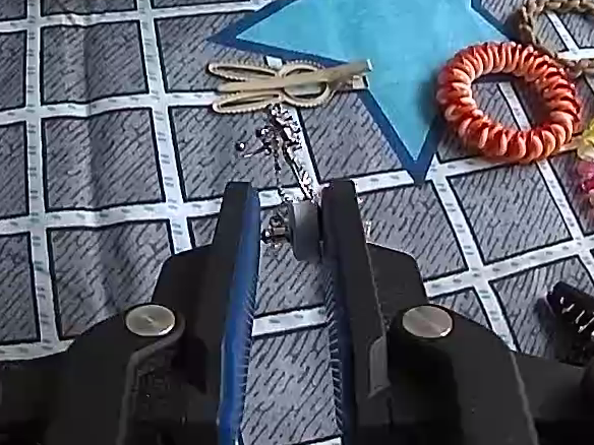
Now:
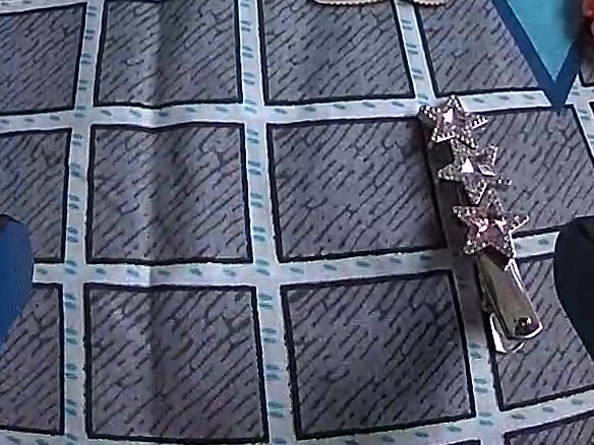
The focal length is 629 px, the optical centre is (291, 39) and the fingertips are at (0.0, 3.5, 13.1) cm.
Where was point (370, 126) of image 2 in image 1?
[269, 212]
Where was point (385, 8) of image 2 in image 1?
[273, 112]
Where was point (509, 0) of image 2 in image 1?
[375, 96]
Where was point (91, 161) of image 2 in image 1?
[50, 258]
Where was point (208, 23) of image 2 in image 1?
[130, 136]
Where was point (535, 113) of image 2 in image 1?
[401, 190]
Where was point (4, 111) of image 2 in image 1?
out of view
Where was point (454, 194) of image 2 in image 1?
[338, 261]
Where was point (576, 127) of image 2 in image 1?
[435, 198]
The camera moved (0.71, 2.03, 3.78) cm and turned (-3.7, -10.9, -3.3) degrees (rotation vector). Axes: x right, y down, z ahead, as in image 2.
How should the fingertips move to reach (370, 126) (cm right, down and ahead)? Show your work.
In image 1: (269, 212)
Lens distortion: too large to triangulate
Estimated depth ≈ 15.0 cm
Right of the camera = (x - centre x) * depth / focal length = (370 - 291) * 15.0 / 629 = 1.9 cm
Down from the camera = (y - centre y) * depth / focal length = (126 - 39) * 15.0 / 629 = 2.1 cm
From the fingertips = (right, down, depth) - fingertips = (1.9, 2.1, 15.0) - (0.0, 3.5, 13.1) = (1.9, -1.4, 1.9) cm
If I closed now, would that point be between the fingertips? no
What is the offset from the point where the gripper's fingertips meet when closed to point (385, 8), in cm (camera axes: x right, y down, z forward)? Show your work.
In image 1: (273, 112)
Lens distortion: small
With the camera's turn undone = (273, 112) rotated by (3.7, 10.9, 3.3) degrees = (390, 74)
Parallax in y = 74 - 8 = 66 px
Pixels from centre = 74 - 39 = 35 px
Depth = (focal length * move down - pixels from centre * move ahead) / parallax = (629 * 2.03 - 35 * 3.78) / 66 = (1276.87 - 132.3) / 66 = 1144.57 / 66 = 17.3 cm
Right of the camera = (x - centre x) * depth / focal length = (385 - 291) * 17.3 / 629 = 2.6 cm
Down from the camera = (y - centre y) * depth / focal length = (8 - 39) * 17.3 / 629 = -0.9 cm
From the fingertips = (right, down, depth) - fingertips = (2.6, -0.9, 17.3) - (0.0, 3.5, 13.1) = (2.6, -4.4, 4.2) cm
If I closed now, would that point be between the fingertips? no
